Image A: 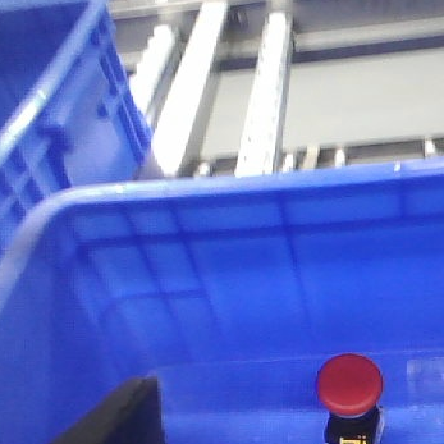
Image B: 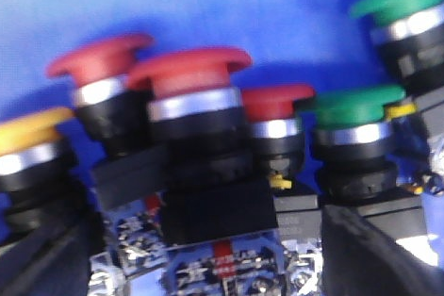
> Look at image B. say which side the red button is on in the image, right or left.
left
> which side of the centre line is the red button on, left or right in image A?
right
